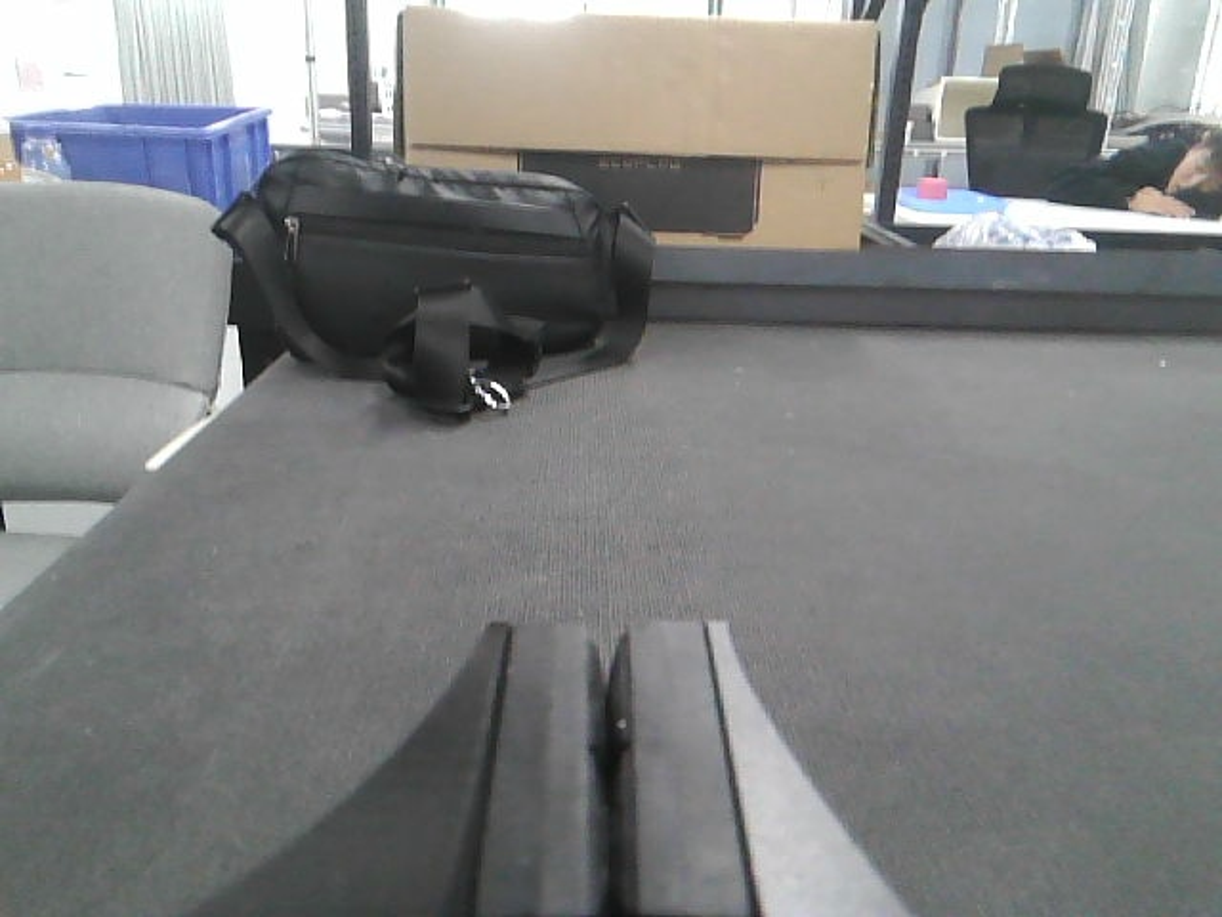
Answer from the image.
**Question:** closer to camera: the blue bin or the black bag? Answer in a sentence.
**Answer:** That's the black bag.

**Question:** Across, is the black bag bigger than 7.2 in? Answer yes or no.
**Answer:** Yes.

